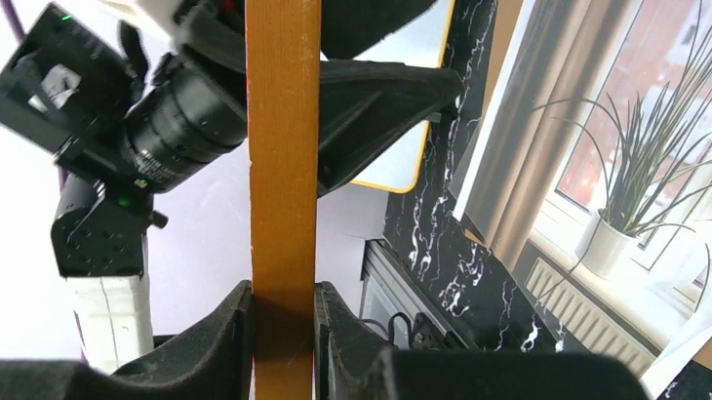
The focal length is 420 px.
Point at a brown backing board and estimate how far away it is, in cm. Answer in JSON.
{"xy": [281, 21], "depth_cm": 10.5}
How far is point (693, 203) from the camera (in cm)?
29.4
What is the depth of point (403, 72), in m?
0.181
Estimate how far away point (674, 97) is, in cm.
30.3
